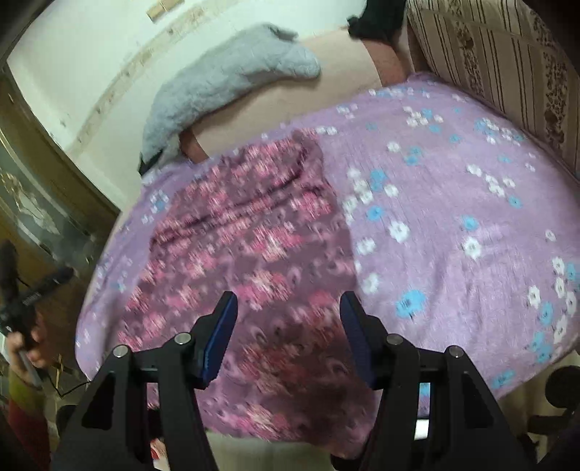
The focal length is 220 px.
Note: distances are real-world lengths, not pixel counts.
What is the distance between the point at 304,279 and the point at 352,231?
0.081m

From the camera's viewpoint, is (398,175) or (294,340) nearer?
(294,340)

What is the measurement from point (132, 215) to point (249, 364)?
77.9cm

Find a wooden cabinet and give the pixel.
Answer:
[36,203]

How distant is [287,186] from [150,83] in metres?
0.942

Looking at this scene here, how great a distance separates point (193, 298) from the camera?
1.014 feet

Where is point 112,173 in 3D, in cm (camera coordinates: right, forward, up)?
(-112.2, 105.6, 42.2)

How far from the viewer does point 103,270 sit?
0.562 m

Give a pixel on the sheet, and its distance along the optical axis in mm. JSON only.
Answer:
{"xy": [453, 203], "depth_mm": 213}

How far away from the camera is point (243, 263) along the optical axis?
1.026 feet

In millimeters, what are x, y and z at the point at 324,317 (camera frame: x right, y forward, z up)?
(37, 214, -79)

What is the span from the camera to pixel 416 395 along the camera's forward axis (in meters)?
0.052

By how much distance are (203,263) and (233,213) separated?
0.343ft

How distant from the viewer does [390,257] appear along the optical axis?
21.6 centimetres

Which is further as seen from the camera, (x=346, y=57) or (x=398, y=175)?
(x=346, y=57)

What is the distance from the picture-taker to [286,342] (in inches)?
8.44

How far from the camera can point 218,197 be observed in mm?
438

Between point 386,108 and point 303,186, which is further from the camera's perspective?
point 386,108

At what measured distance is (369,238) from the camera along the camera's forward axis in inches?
9.60
